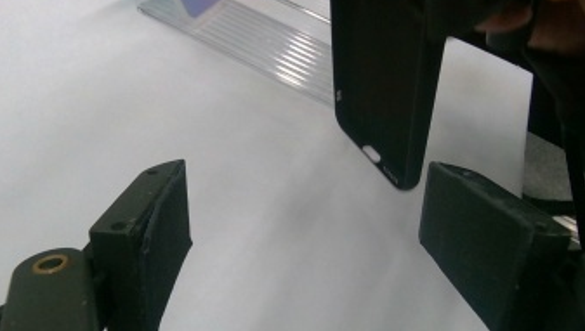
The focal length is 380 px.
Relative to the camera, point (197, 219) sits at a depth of 0.242 m.
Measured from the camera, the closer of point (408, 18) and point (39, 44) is point (408, 18).
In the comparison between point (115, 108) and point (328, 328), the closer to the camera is point (328, 328).
